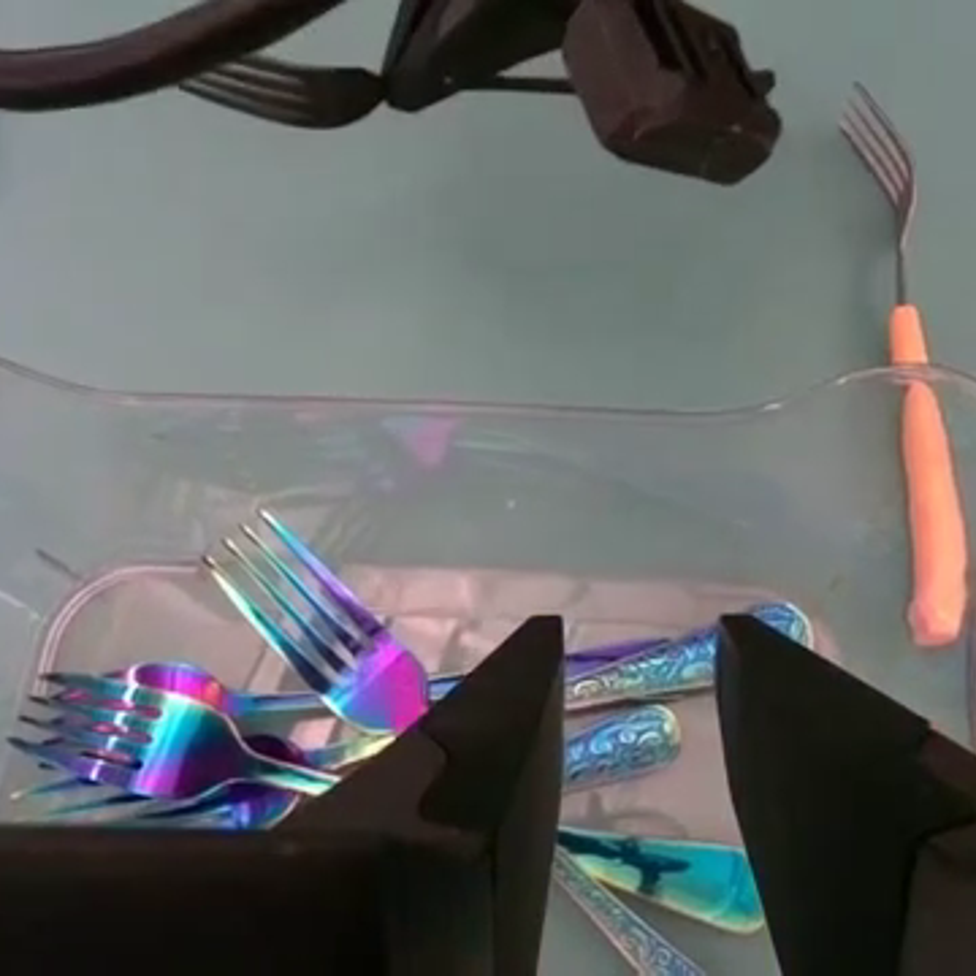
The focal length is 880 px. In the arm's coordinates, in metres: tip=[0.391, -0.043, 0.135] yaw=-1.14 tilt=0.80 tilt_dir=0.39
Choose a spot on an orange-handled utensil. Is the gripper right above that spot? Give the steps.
Orange-handled utensil: at (931, 473)
Going straight down, the gripper lands at: (571, 794)
Offset right in the picture ≈ 0.110 m
Offset up in the picture ≈ 0.094 m
Picture right, in the arm's axes = (cos(yaw), sin(yaw)) = (cos(-1.14), sin(-1.14)) = (0.418, -0.909)
Picture up, in the arm's axes = (-sin(yaw), cos(yaw)) = (0.909, 0.418)
Move = offset right * picture right + offset up * picture up = 0.110 * (0.418, -0.909) + 0.094 * (0.909, 0.418) = (0.131, -0.061) m
New position = tip + move = (0.391, -0.043) + (0.131, -0.061) = (0.522, -0.104) m
Length of the move = sqrt(0.131^2 + (-0.061)^2) = 0.145 m
Lined up (within 0.02 m)? 0.145 >= 0.02, so no
